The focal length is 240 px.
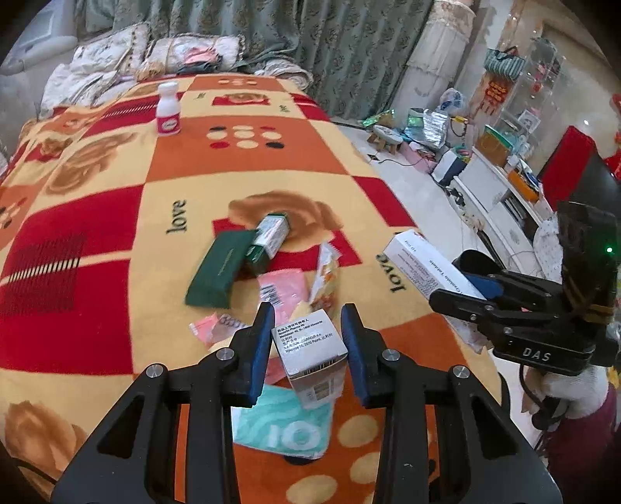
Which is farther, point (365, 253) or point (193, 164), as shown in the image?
point (193, 164)

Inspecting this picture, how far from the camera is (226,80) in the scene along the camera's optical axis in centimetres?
69.6

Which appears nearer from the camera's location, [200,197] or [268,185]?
[200,197]

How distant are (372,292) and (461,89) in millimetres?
2608

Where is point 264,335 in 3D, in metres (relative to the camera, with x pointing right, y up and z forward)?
(-0.018, -0.034, 0.095)

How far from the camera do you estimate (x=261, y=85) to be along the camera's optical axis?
0.70 meters

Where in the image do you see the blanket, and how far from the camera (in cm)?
(117,217), 23.4 cm

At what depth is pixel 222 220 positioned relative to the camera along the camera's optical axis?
0.901 ft

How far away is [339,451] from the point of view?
0.15 meters

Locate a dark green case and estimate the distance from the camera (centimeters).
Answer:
(217, 268), 21.1 centimeters

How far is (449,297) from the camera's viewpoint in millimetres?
151

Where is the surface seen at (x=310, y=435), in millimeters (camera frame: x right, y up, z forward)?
(2, -129, 133)

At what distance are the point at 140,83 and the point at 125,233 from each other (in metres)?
0.91

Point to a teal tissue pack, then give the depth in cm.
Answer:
(287,423), 13.7 cm

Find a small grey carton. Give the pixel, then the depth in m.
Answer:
(311, 349), 0.098 m

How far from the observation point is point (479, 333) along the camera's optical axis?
0.14 meters

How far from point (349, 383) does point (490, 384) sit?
0.21 meters

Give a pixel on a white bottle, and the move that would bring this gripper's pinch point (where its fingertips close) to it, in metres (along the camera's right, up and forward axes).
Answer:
(169, 111), offset (-0.262, 0.306, 0.209)

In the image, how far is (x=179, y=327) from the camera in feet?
0.61

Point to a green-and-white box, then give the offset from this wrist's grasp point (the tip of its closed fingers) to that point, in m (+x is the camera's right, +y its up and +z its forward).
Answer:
(270,239), offset (-0.038, 0.050, 0.115)

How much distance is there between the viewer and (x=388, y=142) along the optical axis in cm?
174.7

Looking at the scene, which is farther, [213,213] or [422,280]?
[213,213]

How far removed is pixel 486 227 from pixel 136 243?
1922 millimetres
